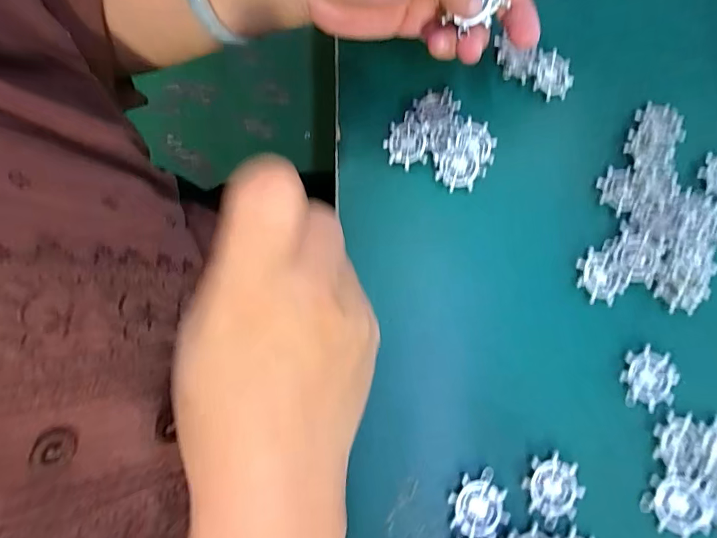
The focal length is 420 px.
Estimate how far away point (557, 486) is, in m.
0.23
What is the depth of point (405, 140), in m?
0.27
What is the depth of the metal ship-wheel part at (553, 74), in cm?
29.2
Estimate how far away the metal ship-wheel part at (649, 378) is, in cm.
24.6
